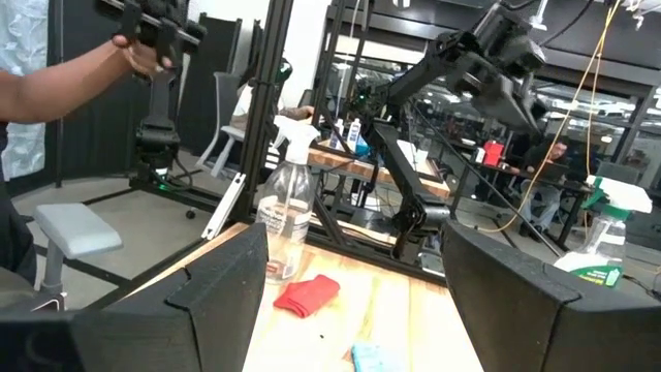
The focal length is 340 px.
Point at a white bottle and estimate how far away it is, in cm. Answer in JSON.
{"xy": [285, 203], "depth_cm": 50.4}
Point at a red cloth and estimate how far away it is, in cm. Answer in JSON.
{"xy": [306, 296], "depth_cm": 50.1}
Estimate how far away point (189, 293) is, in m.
0.063
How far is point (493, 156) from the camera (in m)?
3.783
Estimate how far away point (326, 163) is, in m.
1.726
